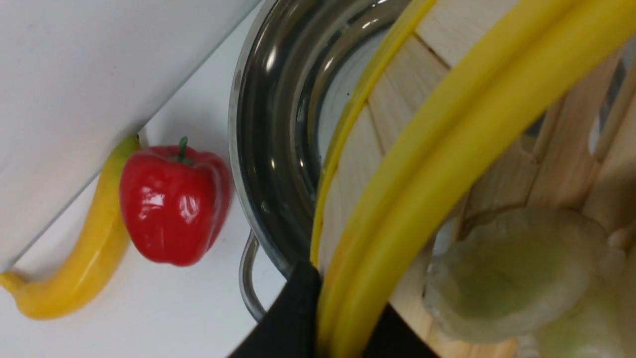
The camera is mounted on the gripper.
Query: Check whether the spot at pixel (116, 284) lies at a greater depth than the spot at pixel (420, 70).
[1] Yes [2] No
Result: [1] Yes
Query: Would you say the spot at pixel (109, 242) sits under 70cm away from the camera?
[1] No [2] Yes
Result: [2] Yes
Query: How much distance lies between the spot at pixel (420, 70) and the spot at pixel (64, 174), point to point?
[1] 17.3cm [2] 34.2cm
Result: [2] 34.2cm
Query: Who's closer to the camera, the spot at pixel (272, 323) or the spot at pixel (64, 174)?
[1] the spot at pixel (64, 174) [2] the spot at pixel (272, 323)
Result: [2] the spot at pixel (272, 323)
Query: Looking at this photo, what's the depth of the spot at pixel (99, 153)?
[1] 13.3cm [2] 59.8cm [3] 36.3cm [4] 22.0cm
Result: [3] 36.3cm
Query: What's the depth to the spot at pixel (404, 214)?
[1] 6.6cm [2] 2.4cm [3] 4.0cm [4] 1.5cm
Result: [1] 6.6cm
